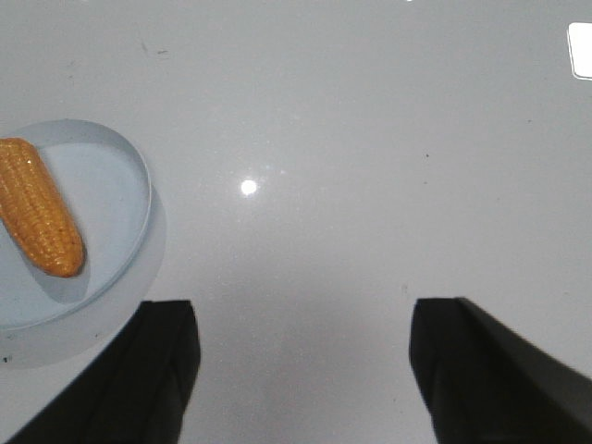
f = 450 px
### Please report the distance between the lens and the surface at (113, 311).
A. 33.4 centimeters
B. 20.6 centimeters
A

### Measure the straight-line distance from the surface at (277, 30) to the surface at (387, 230).
A. 39.0 centimeters
B. 62.5 centimeters
C. 15.2 centimeters
D. 24.3 centimeters
D

### Distance of the surface at (582, 180) from the lens?
A. 36.2 centimeters
B. 18.6 centimeters
A

### Pick the farther one: the surface at (387, 230) or the surface at (277, 30).
A. the surface at (277, 30)
B. the surface at (387, 230)
A

### Camera-to-surface at (169, 274) range?
A. 34.5 centimeters
B. 66.5 centimeters
A

### Which one is farther, camera-wise: the surface at (259, 16) or the surface at (474, 180)?
A. the surface at (259, 16)
B. the surface at (474, 180)
A

